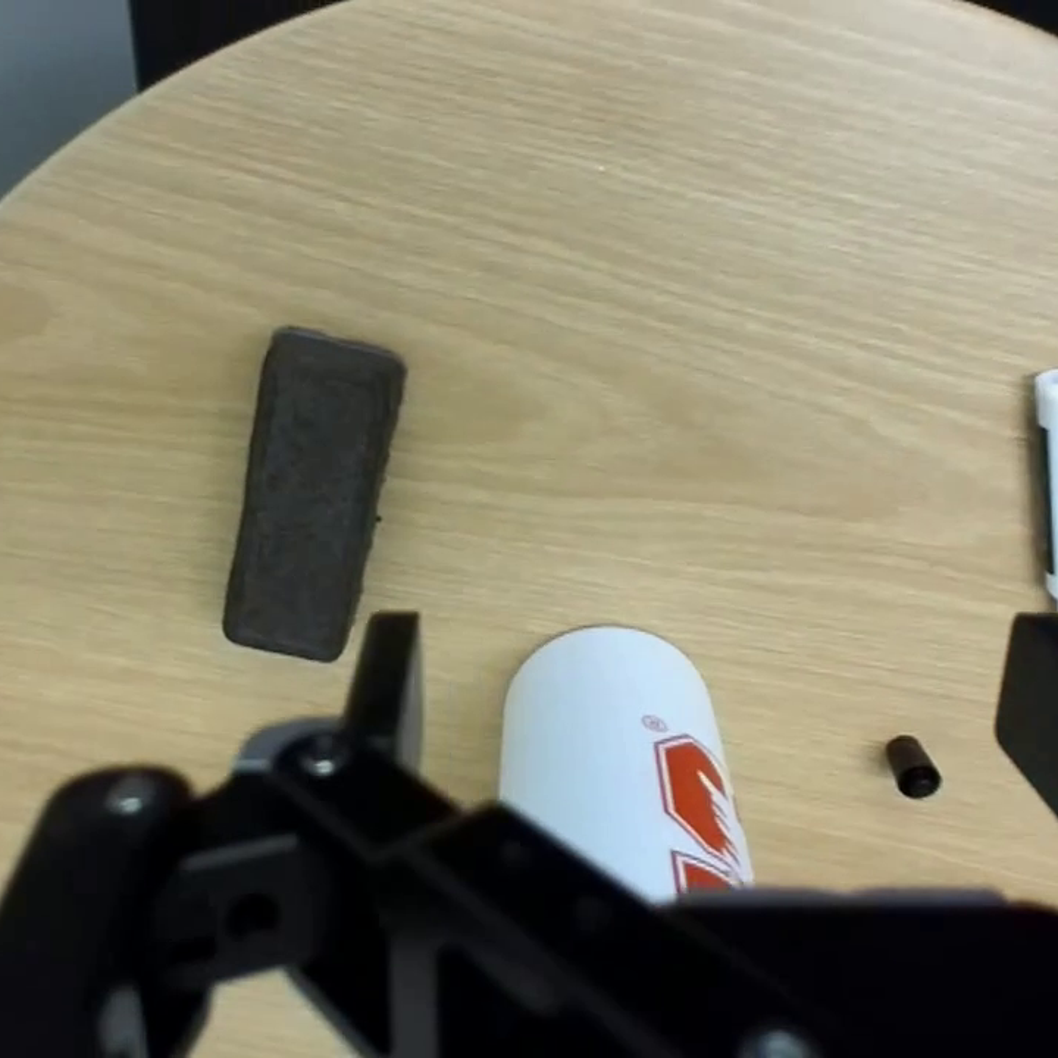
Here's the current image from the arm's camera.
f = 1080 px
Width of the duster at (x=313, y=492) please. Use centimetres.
Maybe 5.1 cm.
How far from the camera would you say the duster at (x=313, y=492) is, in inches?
It's 16.0 in away.
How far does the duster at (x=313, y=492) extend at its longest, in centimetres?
Estimated 12.9 cm.
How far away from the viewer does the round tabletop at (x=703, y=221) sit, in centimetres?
Roughly 38.7 cm.
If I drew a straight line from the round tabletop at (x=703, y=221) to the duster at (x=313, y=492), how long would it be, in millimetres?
Straight line: 174 mm.
